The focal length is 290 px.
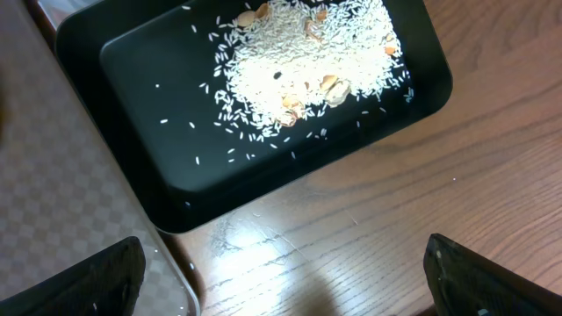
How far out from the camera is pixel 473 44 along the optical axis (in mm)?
268

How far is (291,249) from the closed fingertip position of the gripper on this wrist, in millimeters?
200

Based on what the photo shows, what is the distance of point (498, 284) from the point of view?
6.4 centimetres

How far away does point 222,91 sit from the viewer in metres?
0.259

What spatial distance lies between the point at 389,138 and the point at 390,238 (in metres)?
0.102

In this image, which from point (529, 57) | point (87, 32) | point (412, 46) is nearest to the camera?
point (87, 32)

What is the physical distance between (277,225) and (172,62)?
180 mm

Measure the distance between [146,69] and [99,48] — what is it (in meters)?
0.042

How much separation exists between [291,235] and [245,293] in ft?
0.254

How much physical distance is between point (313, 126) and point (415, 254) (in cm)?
17.0

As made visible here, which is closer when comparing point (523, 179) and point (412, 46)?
point (412, 46)

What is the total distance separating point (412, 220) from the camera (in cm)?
28.8

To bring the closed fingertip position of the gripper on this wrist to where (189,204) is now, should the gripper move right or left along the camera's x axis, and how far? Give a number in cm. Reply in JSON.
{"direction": "left", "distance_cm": 8.4}

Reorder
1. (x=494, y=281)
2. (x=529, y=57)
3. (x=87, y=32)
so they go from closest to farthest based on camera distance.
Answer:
(x=494, y=281)
(x=87, y=32)
(x=529, y=57)

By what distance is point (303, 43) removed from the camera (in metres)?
0.251

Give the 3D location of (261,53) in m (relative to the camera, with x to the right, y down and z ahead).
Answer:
(-0.015, -0.092, 0.252)

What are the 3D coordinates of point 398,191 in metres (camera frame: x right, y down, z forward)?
(0.119, 0.035, 0.283)

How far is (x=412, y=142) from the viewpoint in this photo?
0.909 ft

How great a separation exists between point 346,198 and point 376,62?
132mm

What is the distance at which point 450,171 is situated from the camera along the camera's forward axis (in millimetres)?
283

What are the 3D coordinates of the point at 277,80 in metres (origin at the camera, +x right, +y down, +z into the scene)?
(0.000, -0.069, 0.256)

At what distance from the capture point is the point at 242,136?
265 mm

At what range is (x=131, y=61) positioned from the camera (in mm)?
253

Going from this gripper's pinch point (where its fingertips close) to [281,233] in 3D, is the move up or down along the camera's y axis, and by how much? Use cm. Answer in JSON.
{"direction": "down", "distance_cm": 4.1}

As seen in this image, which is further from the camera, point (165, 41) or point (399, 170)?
point (399, 170)

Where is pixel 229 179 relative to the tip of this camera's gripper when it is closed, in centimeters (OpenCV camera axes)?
(-4.6, -1.3, 17.5)

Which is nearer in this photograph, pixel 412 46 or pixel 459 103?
pixel 412 46
